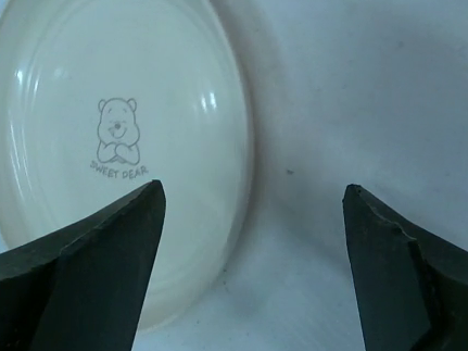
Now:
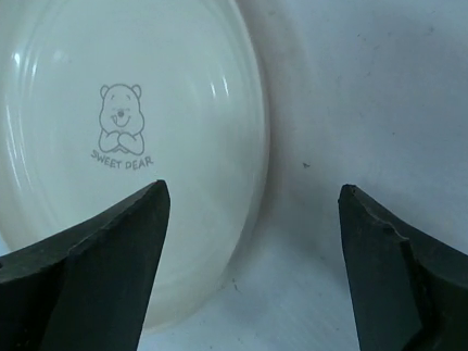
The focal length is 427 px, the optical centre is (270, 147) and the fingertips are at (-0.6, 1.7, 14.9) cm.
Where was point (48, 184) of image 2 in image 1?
[49, 194]
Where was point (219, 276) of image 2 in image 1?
[211, 278]
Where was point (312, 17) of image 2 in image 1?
[293, 34]
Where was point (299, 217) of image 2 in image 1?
[285, 221]
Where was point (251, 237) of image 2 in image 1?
[237, 242]
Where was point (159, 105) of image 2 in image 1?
[153, 118]
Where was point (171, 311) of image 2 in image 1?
[164, 312]
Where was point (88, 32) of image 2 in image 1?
[87, 49]
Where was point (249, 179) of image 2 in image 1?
[236, 186]
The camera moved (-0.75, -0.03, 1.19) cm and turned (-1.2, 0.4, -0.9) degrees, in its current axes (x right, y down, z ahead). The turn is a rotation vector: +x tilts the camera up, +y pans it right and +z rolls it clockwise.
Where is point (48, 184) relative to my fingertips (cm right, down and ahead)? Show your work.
Match in image 1: (49, 194)
Lens distortion: small
With the camera's turn undone = (49, 194) rotated by (1.2, -0.4, 0.9) degrees = (45, 182)
Disparity in x = 45 - 48 = -3 px, too small to triangulate
Depth by eye ≈ 24.9 cm
Right of the camera ≈ -13.1 cm
Down from the camera ≈ 2.1 cm
Offset = (right, down, depth) - fingertips = (-13.1, 2.1, 24.9) - (-0.6, 1.7, 14.9) = (-12.5, 0.4, 10.0) cm
Between the fingers? no
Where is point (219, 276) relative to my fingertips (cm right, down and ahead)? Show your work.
Match in image 1: (211, 278)
Lens distortion: small
With the camera's turn undone = (211, 278) rotated by (1.2, -0.4, 0.9) degrees = (206, 267)
Disparity in x = 206 - 219 = -13 px
Pixels from centre = 206 - 270 = -64 px
Depth = (focal length * move right - pixels from centre * move ahead) / disparity = (427 * (-0.75) - (-64) * 1.19) / (-13) = (-320.25 - (-76.16)) / (-13) = -244.09 / (-13) = 18.8 cm
Right of the camera = (x - centre x) * depth / focal length = (219 - 270) * 18.8 / 427 = -2.2 cm
Down from the camera = (y - centre y) * depth / focal length = (276 - 147) * 18.8 / 427 = 5.7 cm
Offset = (right, down, depth) - fingertips = (-2.2, 5.7, 18.8) - (-0.6, 1.7, 14.9) = (-1.6, 4.0, 3.9) cm
Between the fingers? no
